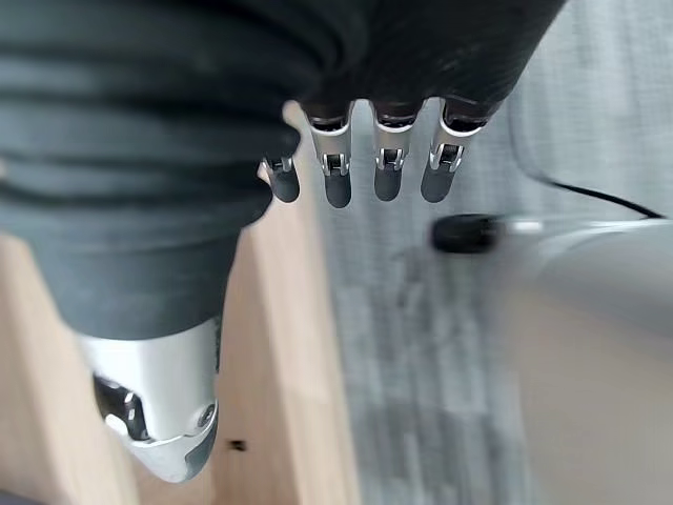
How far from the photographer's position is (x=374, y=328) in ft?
2.128

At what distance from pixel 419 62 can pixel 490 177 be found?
0.541 metres

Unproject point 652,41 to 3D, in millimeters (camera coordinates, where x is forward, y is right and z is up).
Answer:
(443, 463, 317)

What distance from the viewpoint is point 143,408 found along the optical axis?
58 millimetres

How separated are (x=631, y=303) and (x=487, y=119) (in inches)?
5.02

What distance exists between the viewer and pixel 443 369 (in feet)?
1.968

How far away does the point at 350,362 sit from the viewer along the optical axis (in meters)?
0.677

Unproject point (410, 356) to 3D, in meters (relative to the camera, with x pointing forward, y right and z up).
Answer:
(0.623, 0.170, -0.164)

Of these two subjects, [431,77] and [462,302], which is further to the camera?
[462,302]

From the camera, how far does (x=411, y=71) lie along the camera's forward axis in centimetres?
7.7

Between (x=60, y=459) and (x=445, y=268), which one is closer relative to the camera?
(x=60, y=459)

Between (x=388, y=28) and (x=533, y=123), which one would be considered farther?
(x=533, y=123)

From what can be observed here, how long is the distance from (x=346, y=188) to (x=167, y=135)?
0.475 feet

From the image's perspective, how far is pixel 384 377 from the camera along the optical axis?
2.130 feet

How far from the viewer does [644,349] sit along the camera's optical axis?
0.163 metres

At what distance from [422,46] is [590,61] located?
1.994 ft

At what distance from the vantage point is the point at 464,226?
54.1cm
